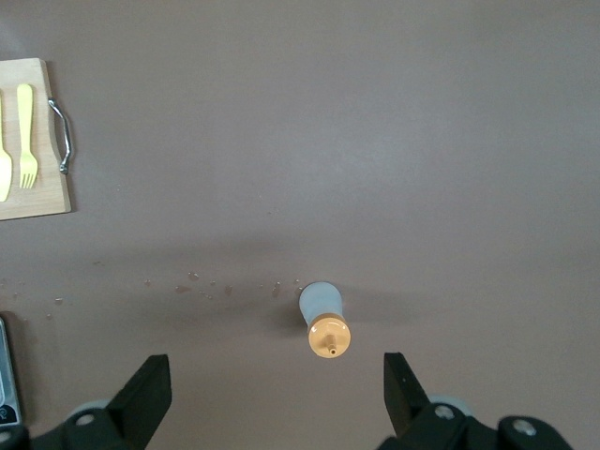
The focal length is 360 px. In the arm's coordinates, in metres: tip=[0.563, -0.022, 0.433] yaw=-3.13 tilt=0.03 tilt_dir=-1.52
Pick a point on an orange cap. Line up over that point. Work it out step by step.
Orange cap: at (330, 337)
Spot straight below the gripper: (293, 241)
Error right in the picture: about 0.047 m
Error up in the picture: about -0.103 m
Picture right, in the arm's axes = (cos(yaw), sin(yaw)) = (cos(-3.13), sin(-3.13)) = (-1.000, -0.012)
Picture up, in the arm's axes = (-sin(yaw), cos(yaw)) = (0.012, -1.000)
Move = error right * picture right + error up * picture up = 0.047 * (-1.000, -0.012) + (-0.103) * (0.012, -1.000) = (-0.048, 0.102) m
New position = tip + move = (0.563, -0.022) + (-0.048, 0.102) = (0.515, 0.080) m
Distance to move = sqrt((-0.048)^2 + 0.102^2) = 0.113 m
Lined up already (within 0.02 m)? 0.113 >= 0.02, so no
